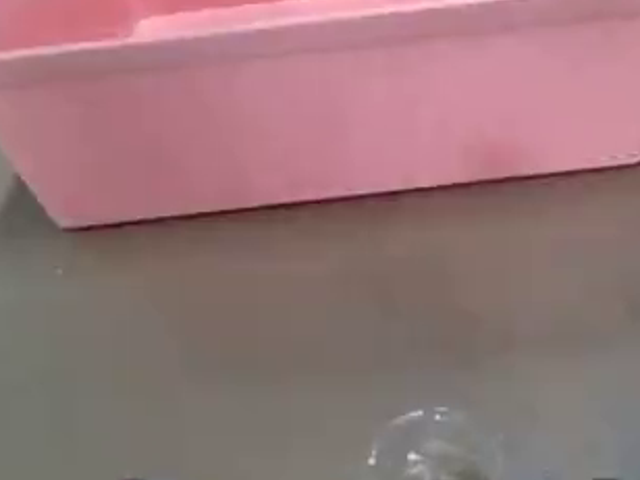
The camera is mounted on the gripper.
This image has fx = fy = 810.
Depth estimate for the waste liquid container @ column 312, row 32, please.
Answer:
0.327 meters
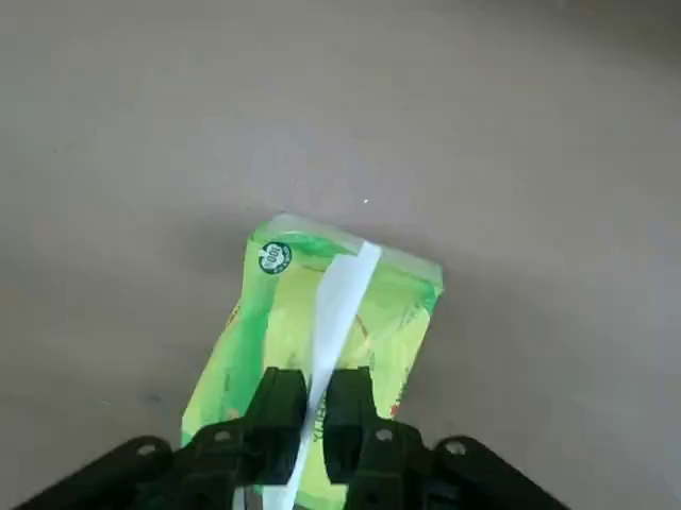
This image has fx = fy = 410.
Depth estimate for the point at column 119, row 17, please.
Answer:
0.232 meters
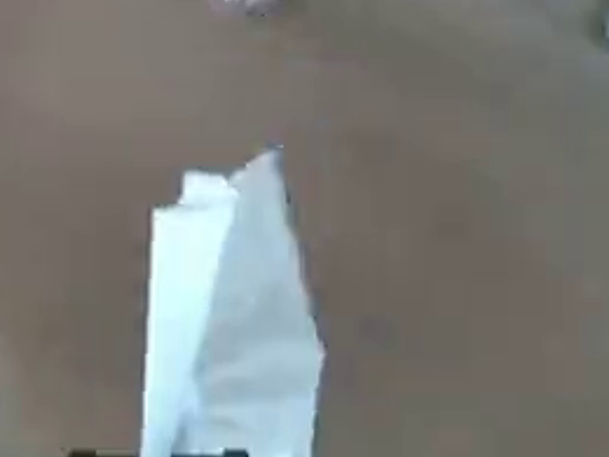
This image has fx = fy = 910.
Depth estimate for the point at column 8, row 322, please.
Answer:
0.529 meters
